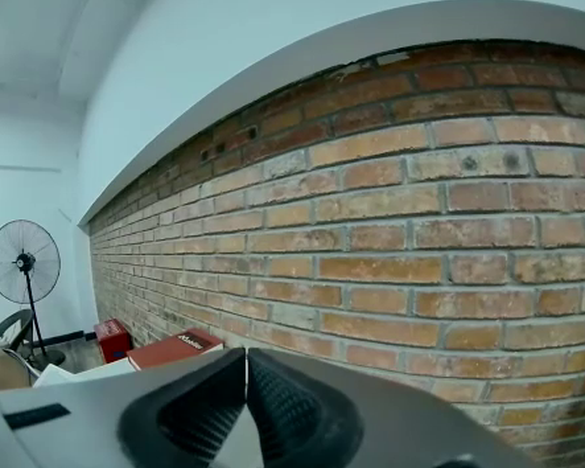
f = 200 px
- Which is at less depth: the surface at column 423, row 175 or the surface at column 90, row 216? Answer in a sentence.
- Comparing the surface at column 423, row 175 with the surface at column 90, row 216, the nearer to the camera is the surface at column 423, row 175.
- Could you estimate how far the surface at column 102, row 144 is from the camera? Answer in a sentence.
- In camera coordinates, the surface at column 102, row 144 has a depth of 82.6cm.
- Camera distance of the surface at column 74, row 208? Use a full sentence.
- The distance between the camera and the surface at column 74, row 208 comes out to 140.5cm.
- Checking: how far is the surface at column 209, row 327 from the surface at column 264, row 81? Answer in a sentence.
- The segment joining the surface at column 209, row 327 and the surface at column 264, row 81 has a length of 68.8cm.
